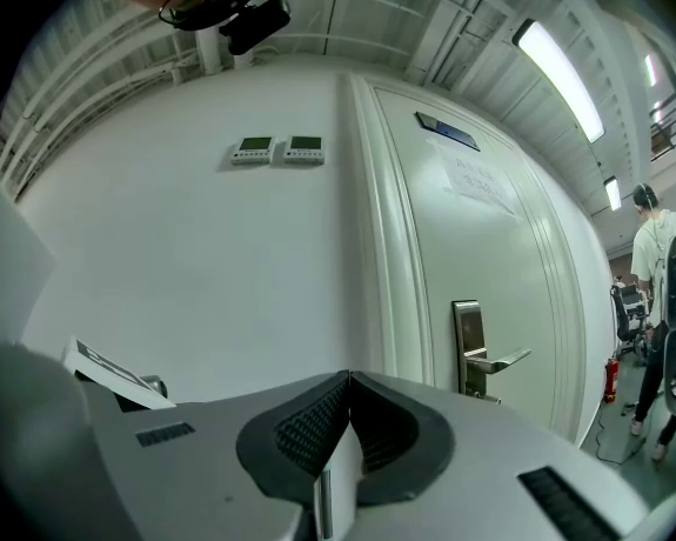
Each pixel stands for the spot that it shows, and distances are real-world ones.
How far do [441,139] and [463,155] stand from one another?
0.096 metres

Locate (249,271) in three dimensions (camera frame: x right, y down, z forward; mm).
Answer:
(-136, 0, 259)

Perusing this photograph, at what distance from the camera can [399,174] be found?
369 mm

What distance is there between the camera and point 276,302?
25.1 centimetres

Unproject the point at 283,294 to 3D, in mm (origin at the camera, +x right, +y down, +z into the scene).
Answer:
(-80, 35, 257)

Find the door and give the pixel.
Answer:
(535, 262)

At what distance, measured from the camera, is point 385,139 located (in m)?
0.404

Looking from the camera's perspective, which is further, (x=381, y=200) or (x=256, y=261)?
(x=381, y=200)

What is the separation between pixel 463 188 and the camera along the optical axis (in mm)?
408

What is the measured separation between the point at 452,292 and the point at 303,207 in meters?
0.321

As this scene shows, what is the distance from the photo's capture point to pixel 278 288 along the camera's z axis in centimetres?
25.8

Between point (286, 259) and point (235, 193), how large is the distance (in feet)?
0.555

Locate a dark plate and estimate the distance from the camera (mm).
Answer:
(444, 128), 509 mm

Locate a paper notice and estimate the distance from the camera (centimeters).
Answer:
(477, 177), 44.8 centimeters

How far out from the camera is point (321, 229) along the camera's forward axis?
298 millimetres

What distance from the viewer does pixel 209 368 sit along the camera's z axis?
20.6 centimetres

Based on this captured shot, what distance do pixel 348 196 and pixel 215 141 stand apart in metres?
0.357

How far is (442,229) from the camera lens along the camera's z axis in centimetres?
34.5

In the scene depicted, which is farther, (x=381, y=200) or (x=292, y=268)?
(x=381, y=200)
